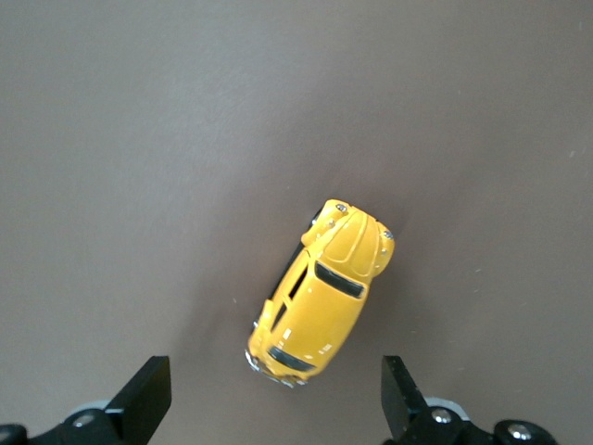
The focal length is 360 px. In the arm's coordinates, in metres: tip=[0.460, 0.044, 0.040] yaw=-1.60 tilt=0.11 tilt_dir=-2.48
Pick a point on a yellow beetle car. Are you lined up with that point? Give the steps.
Yellow beetle car: pixel (311, 310)
Spot straight below the gripper: (276, 342)
Error right in the image ~ 0.017 m
Error up in the image ~ 0.019 m
Image right, in the arm's axes = (cos(yaw), sin(yaw)) = (cos(-1.60), sin(-1.60)) = (-0.029, -1.000)
Image up, in the arm's axes = (-sin(yaw), cos(yaw)) = (1.000, -0.029)
Move = error right * image right + error up * image up = 0.017 * (-0.029, -1.000) + 0.019 * (1.000, -0.029) = (0.019, -0.018) m
Goal = tip + move = (0.460, 0.044) + (0.019, -0.018) = (0.479, 0.026) m
Distance to move = sqrt(0.019**2 + (-0.018)**2) = 0.026 m
Lined up (within 0.02 m)? 0.026 >= 0.02, so no
